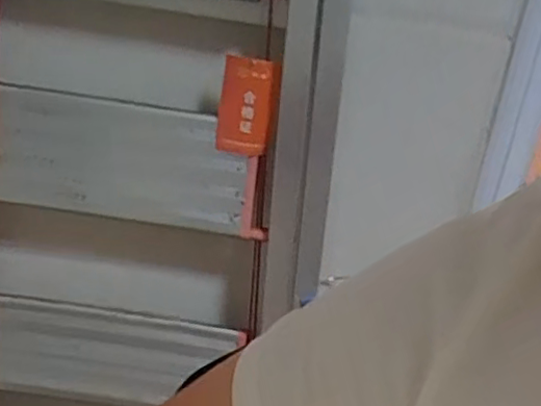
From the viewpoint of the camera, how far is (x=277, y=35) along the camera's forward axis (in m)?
0.580

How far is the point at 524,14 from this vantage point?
23.52 inches

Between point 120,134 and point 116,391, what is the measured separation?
0.307 metres

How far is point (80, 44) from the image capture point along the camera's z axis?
56.8cm

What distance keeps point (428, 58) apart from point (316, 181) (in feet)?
0.504

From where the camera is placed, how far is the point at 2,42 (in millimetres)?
561

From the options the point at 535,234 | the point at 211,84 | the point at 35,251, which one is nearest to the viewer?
the point at 535,234

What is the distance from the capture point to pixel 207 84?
0.624 metres

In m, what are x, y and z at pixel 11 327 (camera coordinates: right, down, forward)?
(-0.287, 0.138, 0.713)

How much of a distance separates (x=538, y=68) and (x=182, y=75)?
1.090 ft

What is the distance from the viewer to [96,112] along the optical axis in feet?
1.989

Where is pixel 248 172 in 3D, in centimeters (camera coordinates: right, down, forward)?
(-2.2, -3.0, 62.9)

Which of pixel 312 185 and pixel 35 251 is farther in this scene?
pixel 35 251

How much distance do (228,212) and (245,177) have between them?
40 mm

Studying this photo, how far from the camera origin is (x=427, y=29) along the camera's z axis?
587 mm

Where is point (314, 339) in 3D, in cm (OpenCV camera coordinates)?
(1.7, 5.4, 25.5)

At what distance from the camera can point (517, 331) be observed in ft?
0.651

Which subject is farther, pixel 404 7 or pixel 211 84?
pixel 211 84

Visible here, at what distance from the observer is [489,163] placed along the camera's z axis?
0.650 meters

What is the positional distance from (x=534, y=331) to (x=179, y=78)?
0.466 metres

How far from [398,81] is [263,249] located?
213 millimetres

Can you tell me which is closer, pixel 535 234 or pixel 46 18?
pixel 535 234

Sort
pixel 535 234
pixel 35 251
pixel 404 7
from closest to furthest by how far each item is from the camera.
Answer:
pixel 535 234 → pixel 404 7 → pixel 35 251
